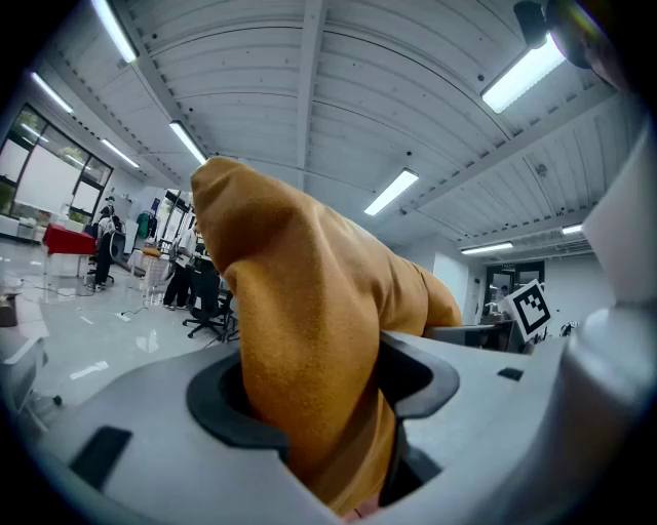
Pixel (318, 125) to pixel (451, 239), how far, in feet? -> approx. 13.1 feet
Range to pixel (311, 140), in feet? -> approx. 5.7 feet
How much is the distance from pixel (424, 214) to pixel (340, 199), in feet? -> approx. 5.8 feet
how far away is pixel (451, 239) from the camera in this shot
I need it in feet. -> approx. 11.1 feet
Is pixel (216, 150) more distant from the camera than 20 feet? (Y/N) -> N
